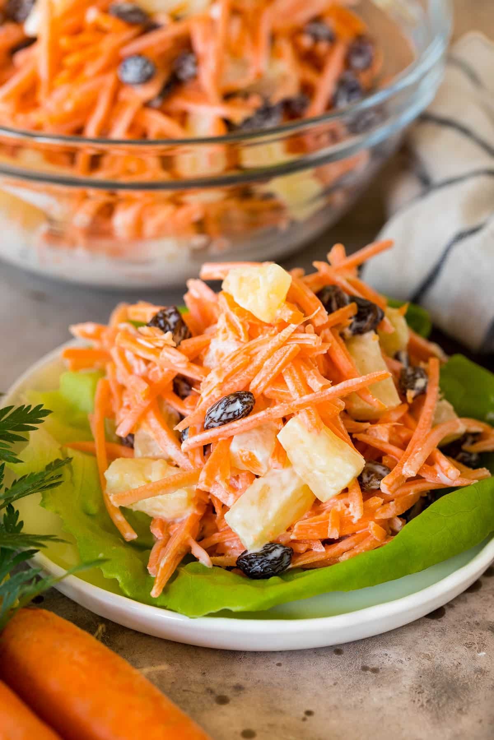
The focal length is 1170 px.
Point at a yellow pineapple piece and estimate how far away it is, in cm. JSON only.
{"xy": [149, 474], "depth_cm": 29.8}
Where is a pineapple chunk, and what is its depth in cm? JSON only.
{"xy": [269, 507], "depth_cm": 28.4}
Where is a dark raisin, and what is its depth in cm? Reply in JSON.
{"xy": [265, 561], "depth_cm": 28.6}
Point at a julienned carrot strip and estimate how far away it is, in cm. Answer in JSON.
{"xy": [284, 410], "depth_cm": 28.7}
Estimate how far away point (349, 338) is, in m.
0.31
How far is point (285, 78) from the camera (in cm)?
41.5
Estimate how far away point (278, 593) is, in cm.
27.7
